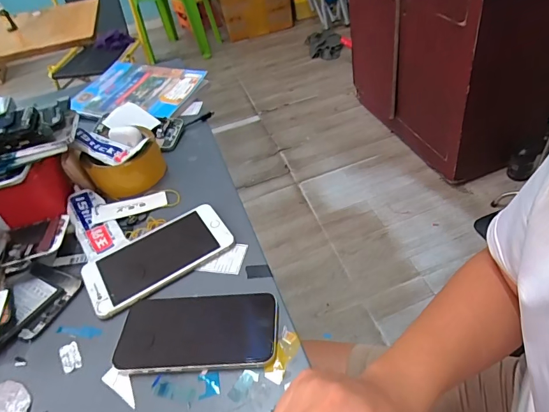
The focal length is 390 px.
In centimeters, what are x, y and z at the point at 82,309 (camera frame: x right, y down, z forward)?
(-19.3, 10.4, 41.9)

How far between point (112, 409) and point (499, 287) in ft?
1.244

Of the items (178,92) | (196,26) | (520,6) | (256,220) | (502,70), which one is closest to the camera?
(178,92)

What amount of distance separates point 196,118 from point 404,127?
1.153 metres

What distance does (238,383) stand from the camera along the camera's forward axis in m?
0.342

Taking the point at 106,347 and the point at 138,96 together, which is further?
the point at 138,96

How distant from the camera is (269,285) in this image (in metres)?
0.404

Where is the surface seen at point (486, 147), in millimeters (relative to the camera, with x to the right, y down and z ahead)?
(735, -202, 1303)

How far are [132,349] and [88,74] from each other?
7.012 feet

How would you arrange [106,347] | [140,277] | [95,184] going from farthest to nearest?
[95,184], [140,277], [106,347]

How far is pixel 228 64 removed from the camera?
8.108ft

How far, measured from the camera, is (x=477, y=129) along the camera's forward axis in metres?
1.241

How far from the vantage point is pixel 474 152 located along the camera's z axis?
1.297m

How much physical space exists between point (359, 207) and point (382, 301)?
1.276 ft

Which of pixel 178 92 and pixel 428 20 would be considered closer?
pixel 178 92

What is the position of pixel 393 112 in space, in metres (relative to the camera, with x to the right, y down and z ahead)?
(0.497, -0.391, 1.610)

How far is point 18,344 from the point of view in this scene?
1.333 feet

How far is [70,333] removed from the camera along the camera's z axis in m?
0.404

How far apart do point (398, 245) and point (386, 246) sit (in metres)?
0.040

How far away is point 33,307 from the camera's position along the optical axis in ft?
1.399

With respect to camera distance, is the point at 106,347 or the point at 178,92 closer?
the point at 106,347

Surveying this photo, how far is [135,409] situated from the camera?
343 millimetres

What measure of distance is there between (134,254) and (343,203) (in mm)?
1086
